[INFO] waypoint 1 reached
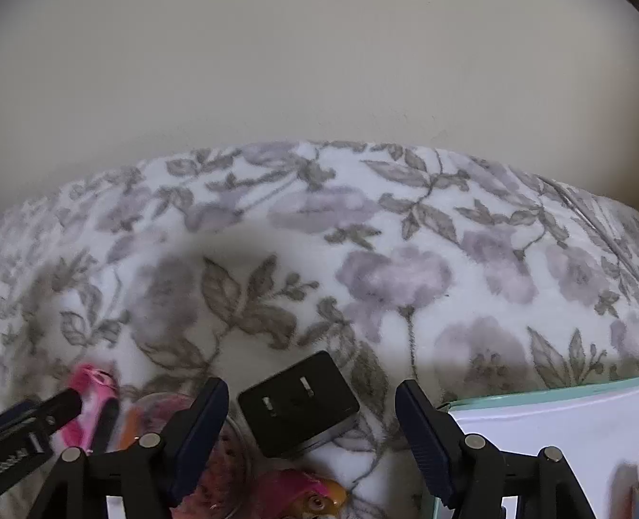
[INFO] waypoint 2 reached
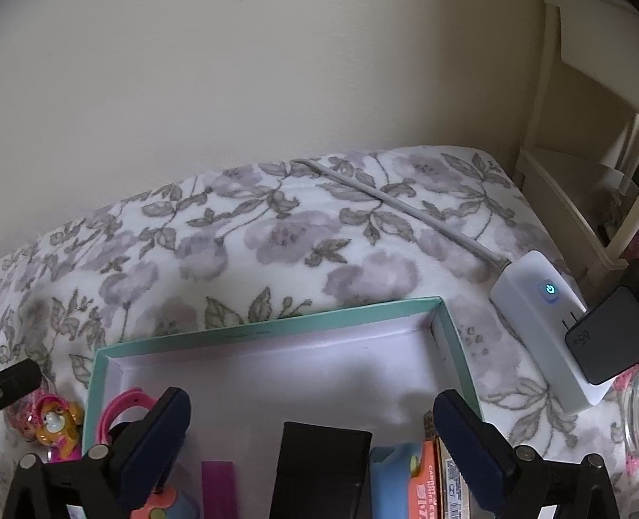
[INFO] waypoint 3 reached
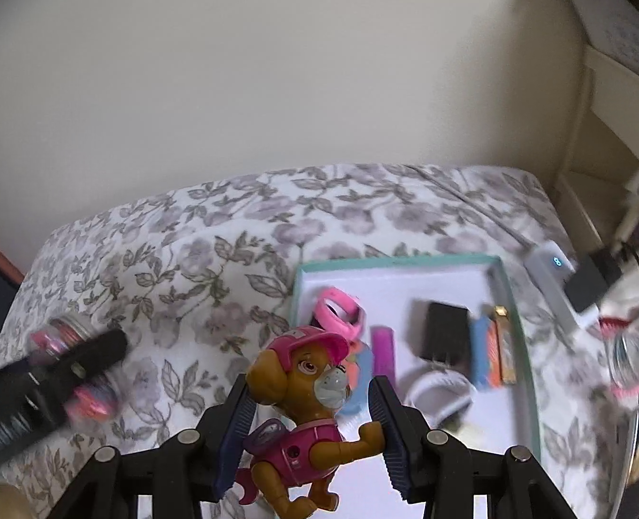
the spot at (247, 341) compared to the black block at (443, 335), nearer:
the black block at (443, 335)
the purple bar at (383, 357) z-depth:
10.1 inches
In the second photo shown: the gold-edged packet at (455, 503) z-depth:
3.6 inches
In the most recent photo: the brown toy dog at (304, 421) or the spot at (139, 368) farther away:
the spot at (139, 368)
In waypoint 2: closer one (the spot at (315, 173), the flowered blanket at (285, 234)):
the flowered blanket at (285, 234)
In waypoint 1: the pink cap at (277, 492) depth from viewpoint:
3.2 inches
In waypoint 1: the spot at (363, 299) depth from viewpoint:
6.5 inches
